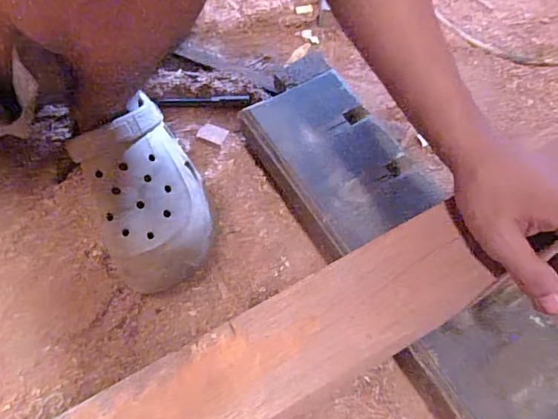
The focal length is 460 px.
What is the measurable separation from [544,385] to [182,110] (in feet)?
1.568

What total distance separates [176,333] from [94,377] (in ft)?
0.277

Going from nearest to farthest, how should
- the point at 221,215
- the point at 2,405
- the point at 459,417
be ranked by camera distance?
the point at 459,417 < the point at 2,405 < the point at 221,215

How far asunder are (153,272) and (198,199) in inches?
3.69

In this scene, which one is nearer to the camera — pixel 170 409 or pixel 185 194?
pixel 170 409

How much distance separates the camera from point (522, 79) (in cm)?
60.9

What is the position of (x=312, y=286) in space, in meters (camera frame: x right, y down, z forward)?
(0.022, 0.052, 0.305)

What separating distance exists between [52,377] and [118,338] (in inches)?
2.67

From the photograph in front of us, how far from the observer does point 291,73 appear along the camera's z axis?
1.828 ft

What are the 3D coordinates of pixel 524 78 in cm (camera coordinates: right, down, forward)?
(31.7, -16.8, 61.0)

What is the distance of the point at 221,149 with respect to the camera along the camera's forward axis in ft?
1.818

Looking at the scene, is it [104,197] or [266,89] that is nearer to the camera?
[104,197]

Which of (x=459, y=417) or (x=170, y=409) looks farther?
(x=459, y=417)

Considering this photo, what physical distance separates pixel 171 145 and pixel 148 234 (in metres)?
0.109

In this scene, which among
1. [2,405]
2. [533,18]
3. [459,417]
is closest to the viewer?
[459,417]

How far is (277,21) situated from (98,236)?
387mm

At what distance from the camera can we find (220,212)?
0.515 m

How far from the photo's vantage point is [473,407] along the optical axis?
0.366 m

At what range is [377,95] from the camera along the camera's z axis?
1.983 ft

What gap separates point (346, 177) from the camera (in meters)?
0.479

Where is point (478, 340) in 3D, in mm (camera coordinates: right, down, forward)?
(174, 115, 397)

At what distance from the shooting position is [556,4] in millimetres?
688

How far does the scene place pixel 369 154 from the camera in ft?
1.609
